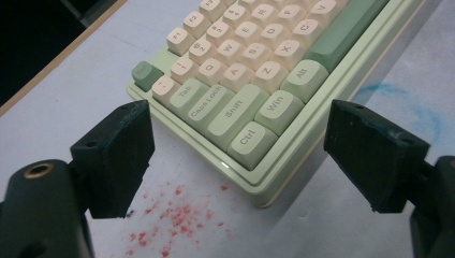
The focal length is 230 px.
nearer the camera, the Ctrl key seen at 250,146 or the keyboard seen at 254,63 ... the Ctrl key
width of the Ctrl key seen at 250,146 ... 2.2cm
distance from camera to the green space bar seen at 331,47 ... 12.8cm
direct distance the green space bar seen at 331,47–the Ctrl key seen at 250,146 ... 7.2cm
